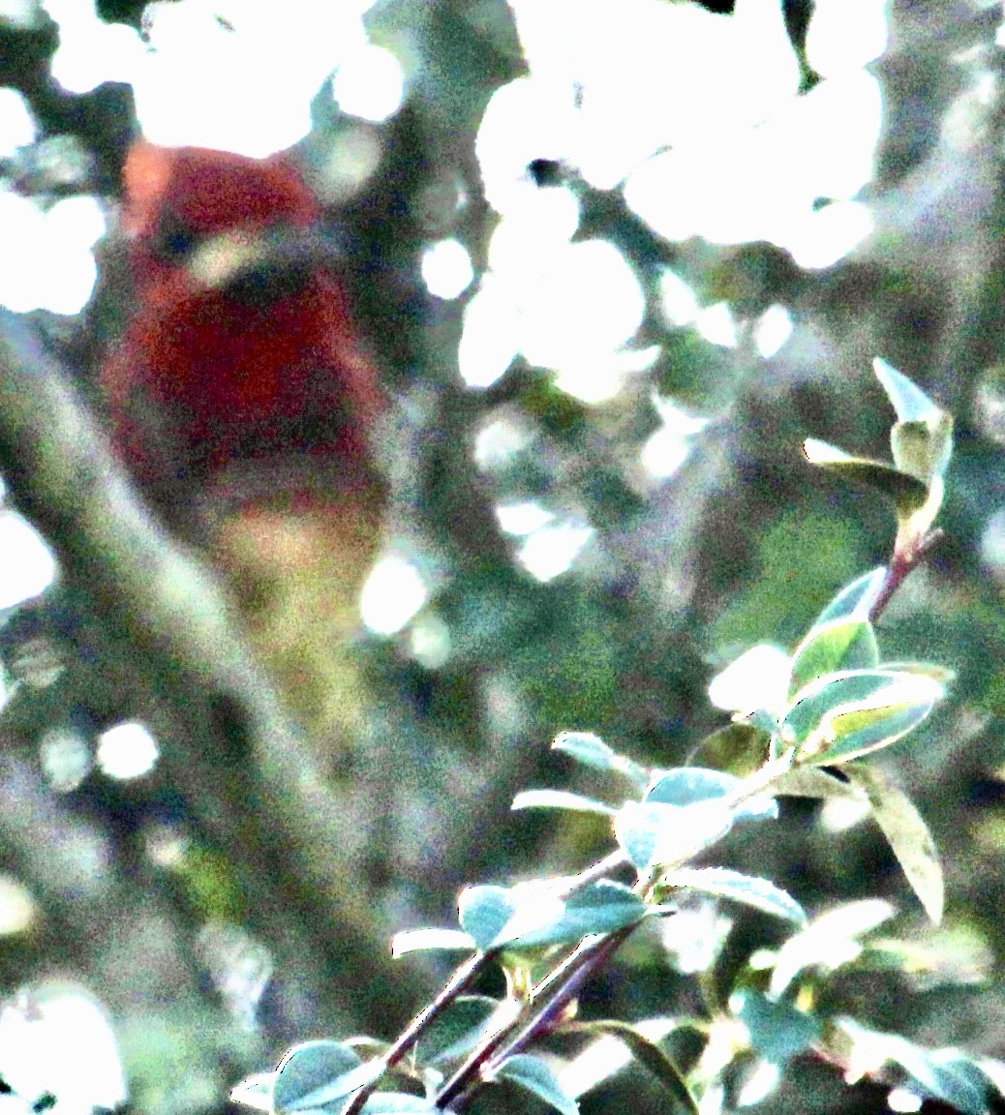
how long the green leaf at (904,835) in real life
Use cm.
2.8
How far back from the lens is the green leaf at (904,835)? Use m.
0.379
